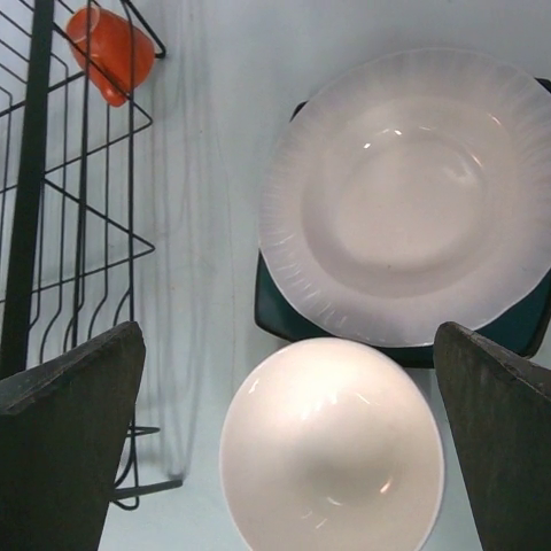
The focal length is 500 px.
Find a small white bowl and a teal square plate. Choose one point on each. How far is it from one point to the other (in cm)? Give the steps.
Small white bowl: at (332, 448), depth ≈ 29.9 cm
Teal square plate: at (280, 310), depth ≈ 31.3 cm
Difference in the image plane ≈ 8.8 cm
Depth difference = 31.3 − 29.9 = 1.4 cm
Straight-line distance = √(difference in the image plane² + depth difference²) = √(8.8² + 1.4²) = 8.9 cm
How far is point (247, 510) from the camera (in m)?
0.256
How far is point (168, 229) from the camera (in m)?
0.406
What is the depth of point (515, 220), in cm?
25.8
